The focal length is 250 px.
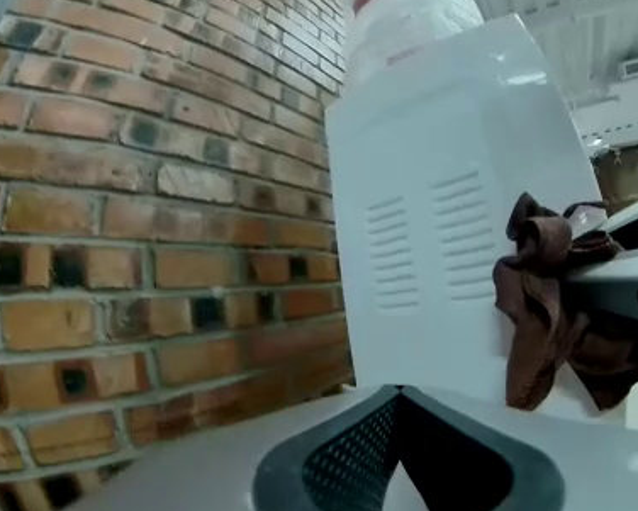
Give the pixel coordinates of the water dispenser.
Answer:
(431, 219)

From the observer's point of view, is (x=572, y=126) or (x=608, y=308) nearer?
(x=608, y=308)

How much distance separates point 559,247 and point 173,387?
1.318ft

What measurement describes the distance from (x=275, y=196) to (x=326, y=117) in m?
0.162

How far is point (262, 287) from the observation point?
0.400m

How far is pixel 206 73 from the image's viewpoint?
0.387 m

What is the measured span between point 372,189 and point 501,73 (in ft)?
0.588

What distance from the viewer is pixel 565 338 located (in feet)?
0.318

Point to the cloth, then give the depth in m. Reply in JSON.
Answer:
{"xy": [543, 309], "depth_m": 0.100}

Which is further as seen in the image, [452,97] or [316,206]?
[316,206]

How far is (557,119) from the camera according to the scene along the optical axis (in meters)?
0.135

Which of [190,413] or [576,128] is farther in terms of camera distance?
[190,413]

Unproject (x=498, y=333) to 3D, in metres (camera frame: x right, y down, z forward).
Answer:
(0.146, 0.068, 0.173)

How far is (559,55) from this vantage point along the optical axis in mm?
1496

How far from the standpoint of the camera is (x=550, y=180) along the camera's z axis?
0.144 metres

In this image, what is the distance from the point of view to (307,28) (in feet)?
1.916

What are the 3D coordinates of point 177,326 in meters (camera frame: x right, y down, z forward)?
(-0.179, 0.086, 0.312)

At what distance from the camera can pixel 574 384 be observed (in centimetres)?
11.9

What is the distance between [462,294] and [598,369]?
124 mm
